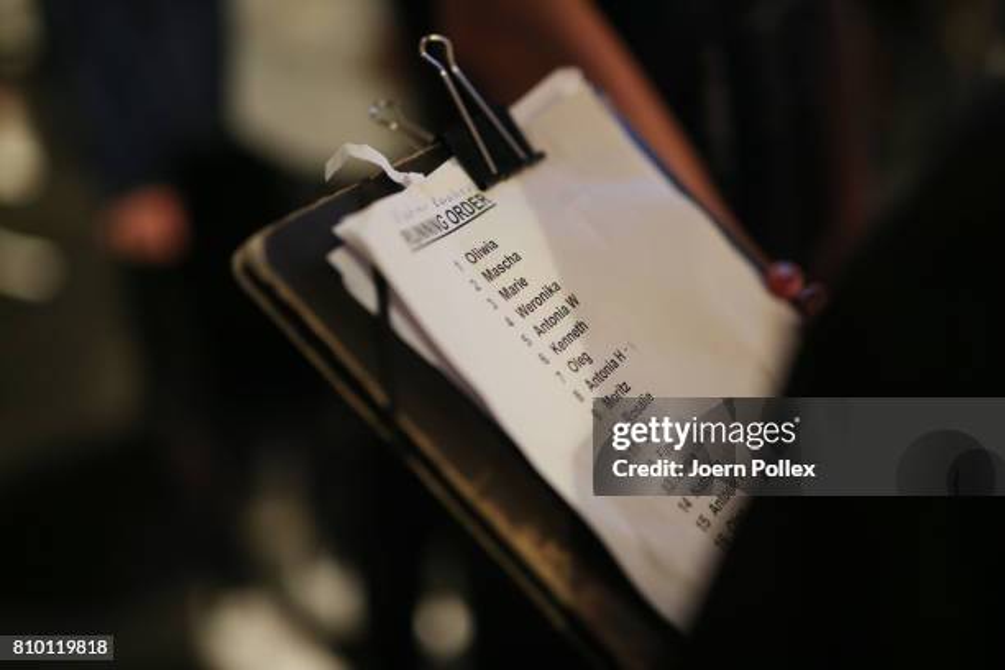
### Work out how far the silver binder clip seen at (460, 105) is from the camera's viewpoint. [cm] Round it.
About 64cm.

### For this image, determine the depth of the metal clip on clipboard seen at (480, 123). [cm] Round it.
Maybe 64cm.

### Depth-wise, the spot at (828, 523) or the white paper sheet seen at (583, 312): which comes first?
Closer: the spot at (828, 523)

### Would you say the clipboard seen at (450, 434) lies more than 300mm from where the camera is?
Yep.

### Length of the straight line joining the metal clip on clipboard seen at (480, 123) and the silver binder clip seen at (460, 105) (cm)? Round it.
About 1cm.

